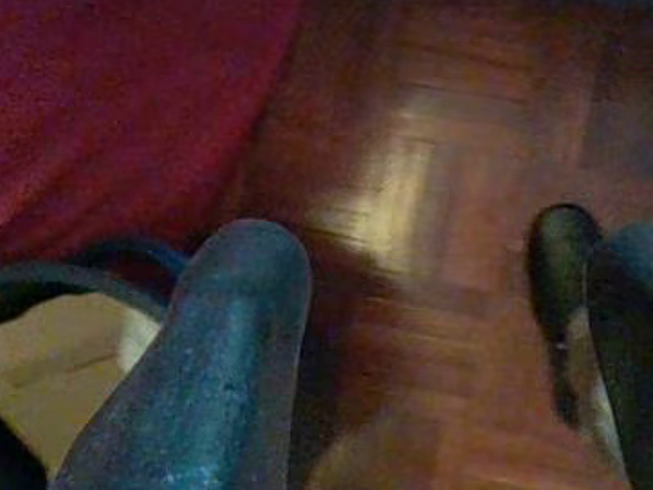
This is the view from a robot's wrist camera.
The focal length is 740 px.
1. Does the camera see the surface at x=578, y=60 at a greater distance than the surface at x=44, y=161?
yep
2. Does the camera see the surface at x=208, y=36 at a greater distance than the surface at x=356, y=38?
nope
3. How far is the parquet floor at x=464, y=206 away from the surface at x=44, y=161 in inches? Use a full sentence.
From the parquet floor at x=464, y=206 to the surface at x=44, y=161 it is 14.5 in.
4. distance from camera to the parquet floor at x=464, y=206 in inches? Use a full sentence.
The camera sees the parquet floor at x=464, y=206 at a depth of 26.3 in.
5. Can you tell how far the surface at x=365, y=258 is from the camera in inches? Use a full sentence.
The camera is separated from the surface at x=365, y=258 by 27.3 in.
